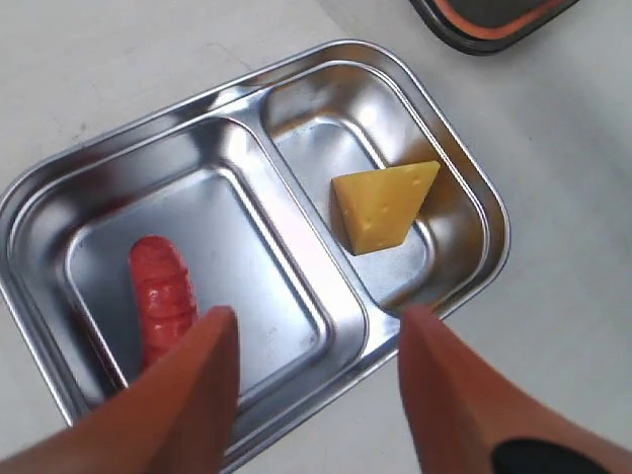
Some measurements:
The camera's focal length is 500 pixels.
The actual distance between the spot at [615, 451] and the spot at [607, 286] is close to 30.8 centimeters.
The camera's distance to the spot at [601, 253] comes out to 33.9 centimeters.
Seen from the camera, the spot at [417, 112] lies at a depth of 27.4 centimeters.
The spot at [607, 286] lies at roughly 33.3 centimeters from the camera.
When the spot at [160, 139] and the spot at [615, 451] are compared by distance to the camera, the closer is the spot at [615, 451].
